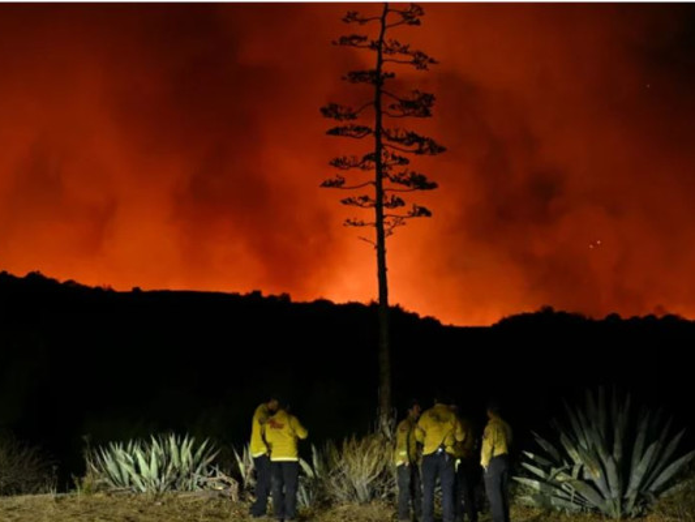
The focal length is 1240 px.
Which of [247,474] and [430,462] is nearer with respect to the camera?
[430,462]

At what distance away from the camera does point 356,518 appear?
55.3 ft

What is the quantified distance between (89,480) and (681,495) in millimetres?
8889

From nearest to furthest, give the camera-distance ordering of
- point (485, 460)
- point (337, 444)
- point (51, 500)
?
point (485, 460) < point (51, 500) < point (337, 444)

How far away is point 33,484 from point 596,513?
10395 mm

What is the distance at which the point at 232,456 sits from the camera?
3043 cm

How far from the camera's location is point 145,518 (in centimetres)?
1663

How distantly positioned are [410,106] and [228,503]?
14.1 meters

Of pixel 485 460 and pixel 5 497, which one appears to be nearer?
pixel 485 460

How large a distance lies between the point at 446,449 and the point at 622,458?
3.40 m

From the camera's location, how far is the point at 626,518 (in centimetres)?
1684

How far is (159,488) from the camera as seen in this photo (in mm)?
18916

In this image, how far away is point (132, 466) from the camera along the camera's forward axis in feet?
63.2

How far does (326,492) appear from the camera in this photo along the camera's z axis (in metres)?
18.4

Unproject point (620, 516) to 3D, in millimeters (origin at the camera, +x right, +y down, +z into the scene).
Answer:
(3709, 3469, 16820)

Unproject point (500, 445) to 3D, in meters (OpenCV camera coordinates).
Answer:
(1.85, 2.23, 14.95)

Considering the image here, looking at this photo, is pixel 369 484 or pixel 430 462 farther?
pixel 369 484

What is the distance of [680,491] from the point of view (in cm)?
1724

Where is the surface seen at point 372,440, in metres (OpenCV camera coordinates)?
(0.39, 2.81, 19.39)

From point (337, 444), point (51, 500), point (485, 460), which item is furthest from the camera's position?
point (337, 444)

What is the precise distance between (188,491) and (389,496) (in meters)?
3.08

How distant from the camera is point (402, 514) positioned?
1603 centimetres

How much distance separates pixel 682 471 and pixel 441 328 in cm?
4725
